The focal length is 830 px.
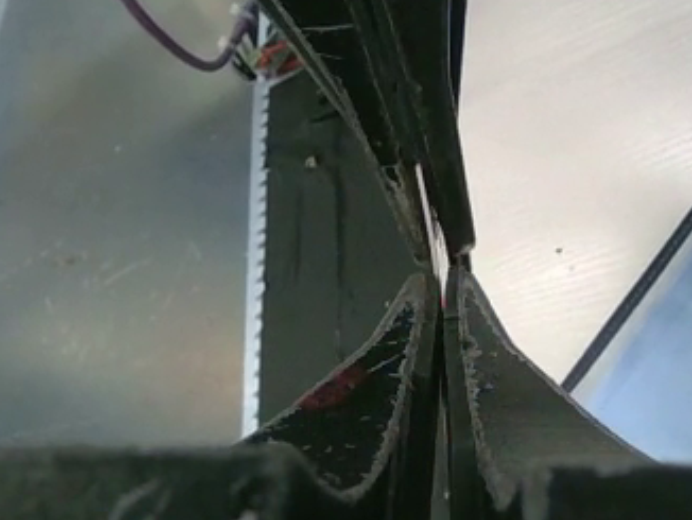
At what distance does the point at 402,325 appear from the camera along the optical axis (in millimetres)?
116

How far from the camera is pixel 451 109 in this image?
151 mm

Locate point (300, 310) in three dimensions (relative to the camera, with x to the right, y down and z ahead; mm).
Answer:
(-23, 26, 455)

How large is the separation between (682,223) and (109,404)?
0.353 meters

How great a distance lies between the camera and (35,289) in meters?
0.626

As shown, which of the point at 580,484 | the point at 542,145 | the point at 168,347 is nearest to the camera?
the point at 580,484

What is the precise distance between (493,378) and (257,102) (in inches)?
18.45

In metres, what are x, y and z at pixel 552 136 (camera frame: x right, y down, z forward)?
(0.102, -0.060, 0.397)

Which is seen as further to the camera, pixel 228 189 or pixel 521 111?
pixel 228 189

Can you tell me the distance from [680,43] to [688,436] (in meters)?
0.182

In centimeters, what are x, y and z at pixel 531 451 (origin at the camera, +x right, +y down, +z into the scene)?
(1.7, 1.7, 7.5)

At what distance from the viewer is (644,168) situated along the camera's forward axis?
1.176 feet

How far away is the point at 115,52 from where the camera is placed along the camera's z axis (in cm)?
68.4

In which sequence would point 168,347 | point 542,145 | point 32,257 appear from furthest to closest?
point 32,257, point 168,347, point 542,145

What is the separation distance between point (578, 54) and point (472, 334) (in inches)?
12.93

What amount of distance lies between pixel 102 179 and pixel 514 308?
0.361m

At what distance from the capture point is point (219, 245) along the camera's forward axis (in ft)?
1.693

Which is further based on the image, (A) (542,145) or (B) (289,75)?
(B) (289,75)

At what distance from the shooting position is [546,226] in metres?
0.381

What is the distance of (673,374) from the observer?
1.033 ft

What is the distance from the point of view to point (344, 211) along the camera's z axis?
1.507 ft

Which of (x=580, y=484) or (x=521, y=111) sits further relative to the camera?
(x=521, y=111)
